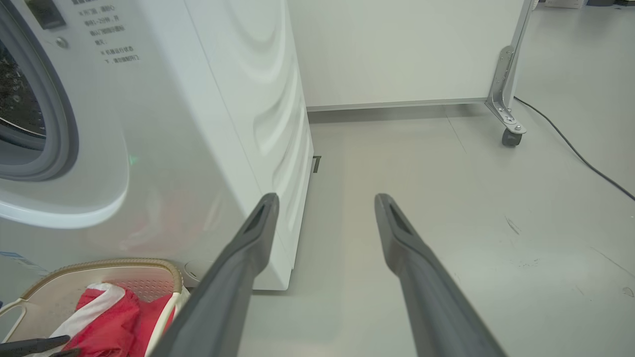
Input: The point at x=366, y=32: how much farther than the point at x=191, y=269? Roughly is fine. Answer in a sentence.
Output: Depth difference is 10 inches.
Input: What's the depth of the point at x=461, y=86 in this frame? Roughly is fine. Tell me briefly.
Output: 27 inches.
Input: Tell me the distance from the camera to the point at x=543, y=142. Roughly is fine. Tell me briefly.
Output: About 24 inches from the camera.
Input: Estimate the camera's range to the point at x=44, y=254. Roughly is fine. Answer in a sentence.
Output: It's roughly 15 inches from the lens.
